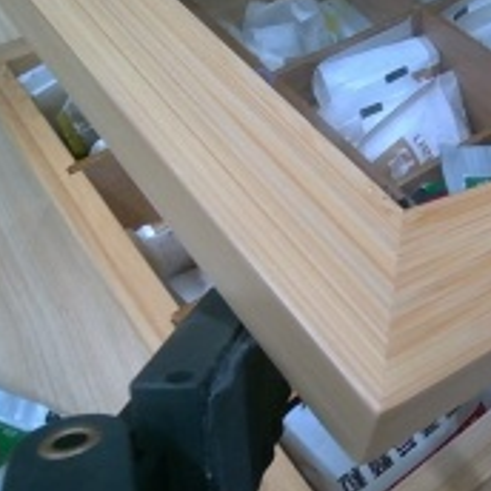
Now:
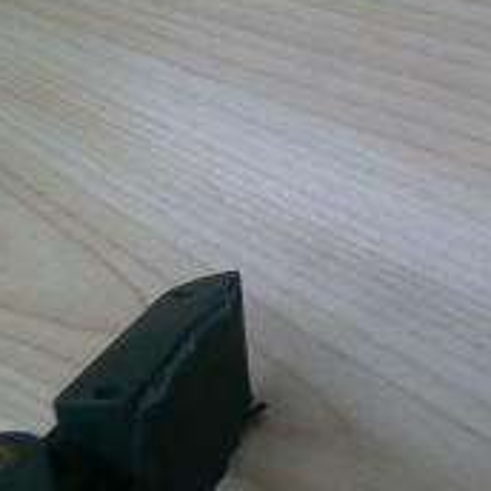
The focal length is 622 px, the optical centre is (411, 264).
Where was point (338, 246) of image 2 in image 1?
out of view
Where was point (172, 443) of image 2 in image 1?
on the gripper
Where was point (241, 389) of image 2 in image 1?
on the gripper
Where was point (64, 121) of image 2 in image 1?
out of view
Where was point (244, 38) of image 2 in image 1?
out of view
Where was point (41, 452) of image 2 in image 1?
on the gripper
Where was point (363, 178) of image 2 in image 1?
out of view
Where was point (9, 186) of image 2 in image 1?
out of view
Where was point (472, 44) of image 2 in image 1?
out of view
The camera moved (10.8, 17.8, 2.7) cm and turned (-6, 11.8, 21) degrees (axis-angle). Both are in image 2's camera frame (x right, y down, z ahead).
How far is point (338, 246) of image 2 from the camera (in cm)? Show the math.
Match in image 1: out of view, so can't triangulate
Estimated depth ≈ 11.9 cm
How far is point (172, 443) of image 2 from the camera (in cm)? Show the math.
Match in image 1: it moves with the camera, so can't triangulate
Estimated depth ≈ 6.7 cm
